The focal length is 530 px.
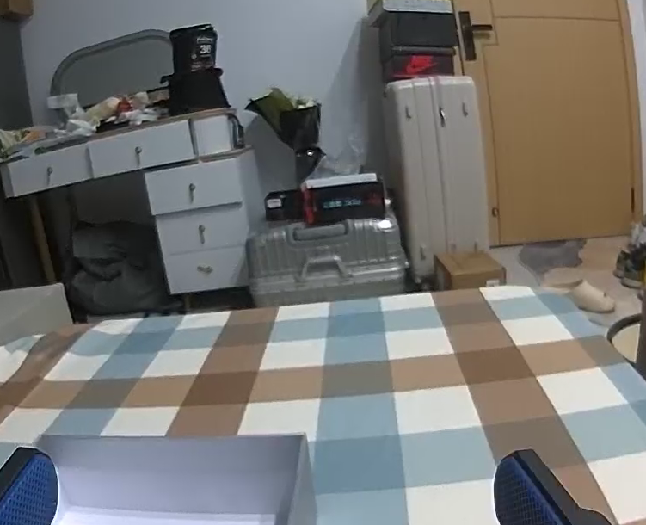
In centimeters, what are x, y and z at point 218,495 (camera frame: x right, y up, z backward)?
(-6.4, -14.6, -30.5)

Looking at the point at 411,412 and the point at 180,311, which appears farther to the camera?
the point at 180,311

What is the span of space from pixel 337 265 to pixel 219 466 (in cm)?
129.8

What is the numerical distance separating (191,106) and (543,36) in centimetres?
150.6

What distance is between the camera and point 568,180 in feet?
7.208

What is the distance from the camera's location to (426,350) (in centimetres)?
50.9

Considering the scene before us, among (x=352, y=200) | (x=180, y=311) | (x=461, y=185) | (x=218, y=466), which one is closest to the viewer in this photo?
(x=218, y=466)

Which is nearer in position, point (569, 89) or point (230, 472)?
point (230, 472)

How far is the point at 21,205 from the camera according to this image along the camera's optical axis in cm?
195.5

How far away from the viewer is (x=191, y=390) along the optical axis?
487 millimetres

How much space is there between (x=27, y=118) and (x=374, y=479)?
2398 mm

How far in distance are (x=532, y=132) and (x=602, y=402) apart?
2025 millimetres

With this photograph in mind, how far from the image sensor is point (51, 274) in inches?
80.31

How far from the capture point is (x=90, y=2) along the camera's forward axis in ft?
6.630

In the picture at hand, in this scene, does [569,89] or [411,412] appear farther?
[569,89]

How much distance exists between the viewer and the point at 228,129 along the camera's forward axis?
5.924 ft

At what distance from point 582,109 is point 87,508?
238.4 centimetres

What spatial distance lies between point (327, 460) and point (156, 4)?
221.1 centimetres

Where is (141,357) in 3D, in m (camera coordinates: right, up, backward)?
(-0.205, -0.107, -0.569)

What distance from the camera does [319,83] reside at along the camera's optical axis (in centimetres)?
211.8

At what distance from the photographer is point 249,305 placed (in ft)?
6.266

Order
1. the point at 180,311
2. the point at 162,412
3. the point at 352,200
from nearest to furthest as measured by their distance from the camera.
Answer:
the point at 162,412
the point at 352,200
the point at 180,311

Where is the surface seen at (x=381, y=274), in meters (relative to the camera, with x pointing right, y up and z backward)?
(0.176, -0.034, -1.594)
